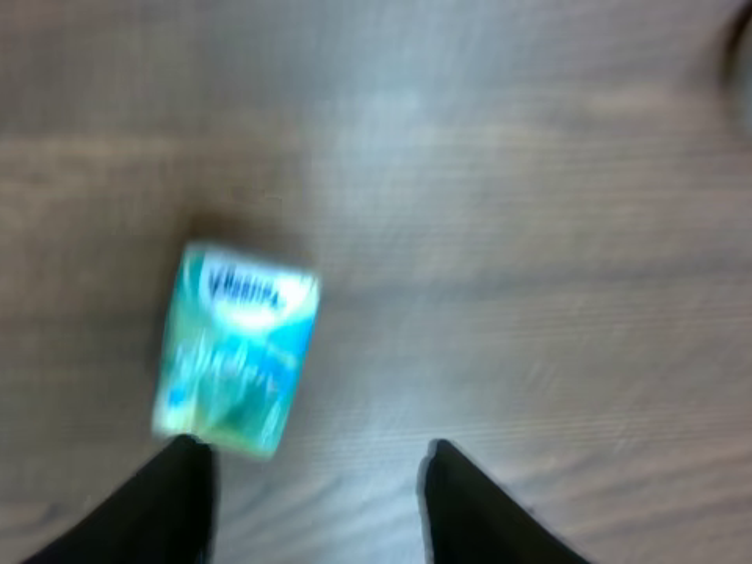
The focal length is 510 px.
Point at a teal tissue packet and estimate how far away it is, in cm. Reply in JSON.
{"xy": [243, 307], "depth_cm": 18.8}
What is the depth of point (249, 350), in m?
0.191
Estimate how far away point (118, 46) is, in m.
0.193
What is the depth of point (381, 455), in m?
0.235
